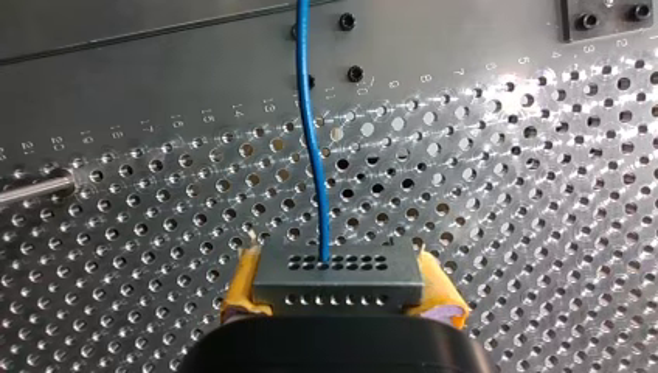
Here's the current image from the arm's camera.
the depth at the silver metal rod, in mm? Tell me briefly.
292 mm from the camera.
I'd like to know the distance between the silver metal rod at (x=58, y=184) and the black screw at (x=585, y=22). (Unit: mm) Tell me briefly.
I get 334 mm.
